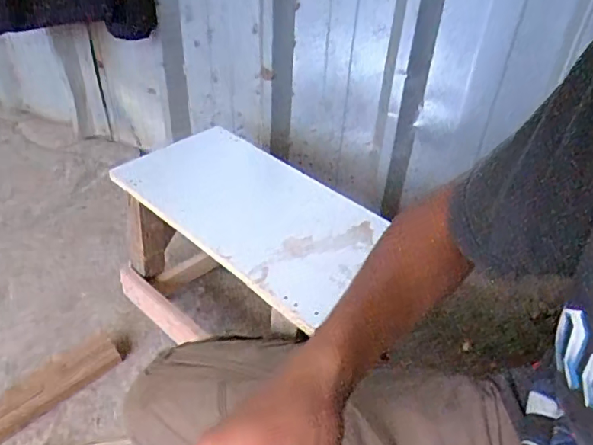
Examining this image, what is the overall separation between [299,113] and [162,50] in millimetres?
355

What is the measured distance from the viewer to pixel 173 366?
1.785 feet

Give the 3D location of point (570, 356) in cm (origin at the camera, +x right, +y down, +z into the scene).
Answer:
(17.7, 8.6, 33.1)

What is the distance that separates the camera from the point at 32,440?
740mm

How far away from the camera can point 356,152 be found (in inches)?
40.18

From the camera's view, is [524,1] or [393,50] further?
[393,50]

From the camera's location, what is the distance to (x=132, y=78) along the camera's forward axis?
1.134m

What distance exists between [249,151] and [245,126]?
0.882 feet

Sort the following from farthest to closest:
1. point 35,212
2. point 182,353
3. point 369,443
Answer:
point 35,212 > point 182,353 > point 369,443

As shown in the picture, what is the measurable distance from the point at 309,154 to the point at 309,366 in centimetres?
75.3

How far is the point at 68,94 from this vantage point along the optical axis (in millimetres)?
1166

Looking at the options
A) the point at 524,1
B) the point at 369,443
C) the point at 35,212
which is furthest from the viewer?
the point at 35,212

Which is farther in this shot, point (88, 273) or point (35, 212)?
point (35, 212)

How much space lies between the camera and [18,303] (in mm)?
931

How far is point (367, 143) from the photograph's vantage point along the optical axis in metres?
1.006

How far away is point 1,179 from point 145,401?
958 millimetres

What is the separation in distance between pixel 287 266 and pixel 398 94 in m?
0.405

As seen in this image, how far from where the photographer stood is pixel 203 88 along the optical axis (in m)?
1.145

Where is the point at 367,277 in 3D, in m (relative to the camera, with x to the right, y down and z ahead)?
(0.060, 0.047, 0.435)

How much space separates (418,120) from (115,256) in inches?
24.88

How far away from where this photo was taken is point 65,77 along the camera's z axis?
43.56 inches

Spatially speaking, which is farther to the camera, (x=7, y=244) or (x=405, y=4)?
(x=7, y=244)

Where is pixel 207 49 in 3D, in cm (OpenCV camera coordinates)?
(-18.3, -35.6, 105.9)
